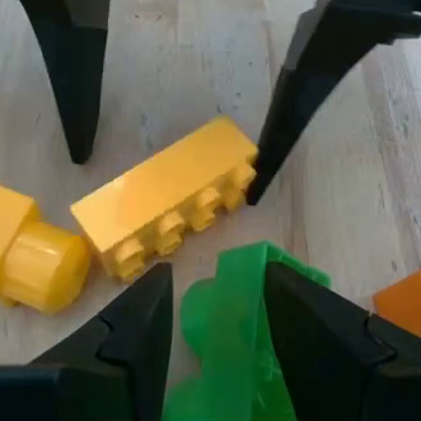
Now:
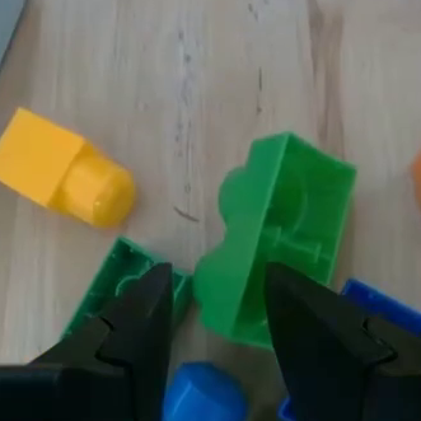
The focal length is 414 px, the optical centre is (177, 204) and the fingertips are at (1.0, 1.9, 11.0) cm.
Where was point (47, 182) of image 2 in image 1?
out of view
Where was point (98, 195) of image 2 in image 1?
[56, 268]
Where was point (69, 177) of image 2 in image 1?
[12, 248]
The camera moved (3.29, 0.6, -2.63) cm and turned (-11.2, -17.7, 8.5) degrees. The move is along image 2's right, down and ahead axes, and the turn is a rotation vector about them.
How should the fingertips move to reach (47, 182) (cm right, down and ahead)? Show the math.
Same point in image 1: out of view, so can't triangulate
Depth by eye: about 16.6 cm
Right of the camera = (x - centre x) * depth / focal length = (47 - 177) * 16.6 / 414 = -5.2 cm
Down from the camera = (y - centre y) * depth / focal length = (182 - 204) * 16.6 / 414 = -0.9 cm
Offset = (right, down, depth) - fingertips = (-5.2, -0.9, 16.6) - (1.0, 1.9, 11.0) = (-6.2, -2.8, 5.6) cm
Between the fingers? no
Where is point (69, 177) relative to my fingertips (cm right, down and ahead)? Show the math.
Same point in image 1: (12, 248)
Lens distortion: small
Corrected for the turn = (12, 248) rotated by (11.2, 17.7, -8.5) degrees = (150, 179)
Parallax in x = 150 - 69 = 81 px
Pixels from centre = 150 - 177 = -27 px
Depth = (focal length * move right - pixels from centre * move ahead) / parallax = (414 * 3.29 - (-27) * (-2.63)) / 81 = (1362.06 - 71.01) / 81 = 1291.05 / 81 = 15.9 cm
Right of the camera = (x - centre x) * depth / focal length = (69 - 177) * 15.9 / 414 = -4.1 cm
Down from the camera = (y - centre y) * depth / focal length = (177 - 204) * 15.9 / 414 = -1.0 cm
Offset = (right, down, depth) - fingertips = (-4.1, -1.0, 15.9) - (1.0, 1.9, 11.0) = (-5.1, -2.9, 4.9) cm
Between the fingers? no
